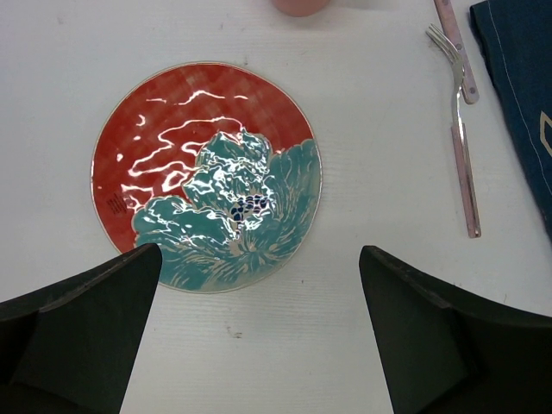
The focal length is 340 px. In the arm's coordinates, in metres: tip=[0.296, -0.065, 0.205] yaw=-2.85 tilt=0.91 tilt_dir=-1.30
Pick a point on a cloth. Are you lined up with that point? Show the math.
Cloth: pixel (517, 86)
Spot straight below the gripper: (260, 234)
Offset right in the picture ≈ 0.255 m
Offset up in the picture ≈ 0.149 m
Picture right, in the arm's axes = (cos(yaw), sin(yaw)) = (cos(-2.85), sin(-2.85)) = (-0.958, -0.287)
Picture up, in the arm's axes = (-sin(yaw), cos(yaw)) = (0.287, -0.958)
Move = offset right × picture right + offset up × picture up = 0.255 × (-0.958, -0.287) + 0.149 × (0.287, -0.958) = (-0.202, -0.216) m
New position = tip + move = (0.296, -0.065) + (-0.202, -0.216) = (0.094, -0.281) m
Distance to move = √((-0.202)² + (-0.216)²) = 0.296 m
Lined up (within 0.02 m)? 0.296 ≥ 0.02, so no
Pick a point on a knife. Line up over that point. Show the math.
Knife: pixel (453, 34)
Spot straight below the gripper: (260, 234)
Offset right in the picture ≈ 0.191 m
Offset up in the picture ≈ 0.201 m
Picture right, in the arm's axes = (cos(yaw), sin(yaw)) = (cos(-2.85), sin(-2.85)) = (-0.958, -0.287)
Picture up, in the arm's axes = (-sin(yaw), cos(yaw)) = (0.287, -0.958)
Move = offset right × picture right + offset up × picture up = 0.191 × (-0.958, -0.287) + 0.201 × (0.287, -0.958) = (-0.125, -0.247) m
New position = tip + move = (0.296, -0.065) + (-0.125, -0.247) = (0.171, -0.312) m
Distance to move = √((-0.125)² + (-0.247)²) = 0.277 m
Lined up already (within 0.02 m)? 0.277 ≥ 0.02, so no
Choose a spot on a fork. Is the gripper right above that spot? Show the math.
Fork: pixel (461, 129)
Spot straight below the gripper: (260, 234)
Offset right in the picture ≈ 0.202 m
Offset up in the picture ≈ 0.106 m
Picture right, in the arm's axes = (cos(yaw), sin(yaw)) = (cos(-2.85), sin(-2.85)) = (-0.958, -0.287)
Picture up, in the arm's axes = (-sin(yaw), cos(yaw)) = (0.287, -0.958)
Move = offset right × picture right + offset up × picture up = 0.202 × (-0.958, -0.287) + 0.106 × (0.287, -0.958) = (-0.163, -0.160) m
New position = tip + move = (0.296, -0.065) + (-0.163, -0.160) = (0.133, -0.225) m
Distance to move = √((-0.163)² + (-0.160)²) = 0.228 m
Lined up (within 0.02 m)? 0.228 ≥ 0.02, so no
